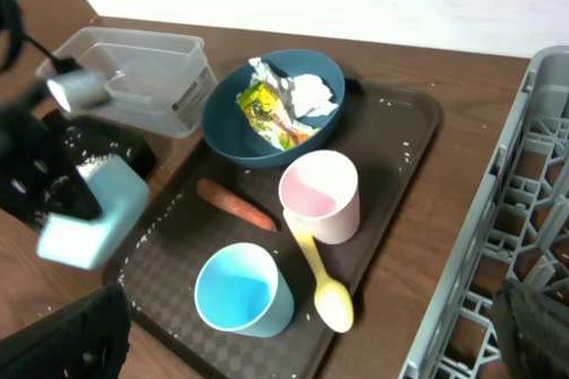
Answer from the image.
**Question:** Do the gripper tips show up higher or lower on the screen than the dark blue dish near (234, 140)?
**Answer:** Lower

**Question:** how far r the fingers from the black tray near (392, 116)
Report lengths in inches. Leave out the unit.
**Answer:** 16.6

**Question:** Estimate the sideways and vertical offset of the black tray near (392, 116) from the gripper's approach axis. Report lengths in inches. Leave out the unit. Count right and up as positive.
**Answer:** (4.4, -2.2)

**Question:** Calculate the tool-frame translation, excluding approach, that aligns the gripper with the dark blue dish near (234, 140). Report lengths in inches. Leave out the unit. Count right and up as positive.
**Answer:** (-3.9, -3.8)

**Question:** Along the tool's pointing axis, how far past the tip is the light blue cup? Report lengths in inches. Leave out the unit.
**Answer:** 8.2

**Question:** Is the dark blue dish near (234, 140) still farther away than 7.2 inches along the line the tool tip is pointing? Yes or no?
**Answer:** Yes

